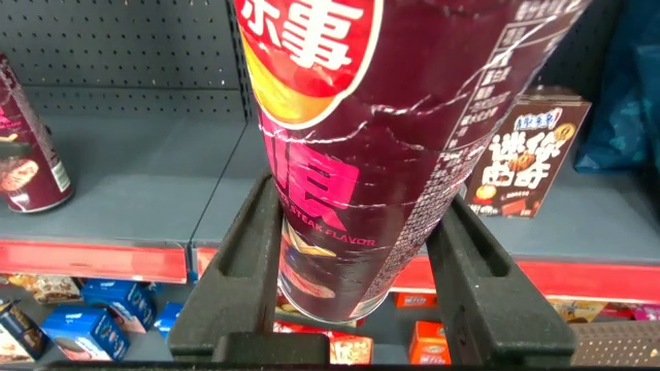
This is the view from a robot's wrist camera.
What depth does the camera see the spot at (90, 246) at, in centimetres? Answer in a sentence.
The range from the camera to the spot at (90, 246) is 37.9 centimetres.
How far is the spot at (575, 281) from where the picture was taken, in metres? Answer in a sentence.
Relative to the camera, the spot at (575, 281) sits at a depth of 0.359 metres.
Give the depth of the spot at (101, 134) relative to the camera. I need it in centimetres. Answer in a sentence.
The camera sees the spot at (101, 134) at a depth of 55.7 centimetres.
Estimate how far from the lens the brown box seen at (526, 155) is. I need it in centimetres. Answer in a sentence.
In this image, the depth of the brown box seen at (526, 155) is roughly 35.1 centimetres.
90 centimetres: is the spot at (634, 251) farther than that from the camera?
no
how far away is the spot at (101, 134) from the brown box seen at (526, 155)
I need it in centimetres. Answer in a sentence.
The estimated distance from the spot at (101, 134) to the brown box seen at (526, 155) is 62.2 centimetres.
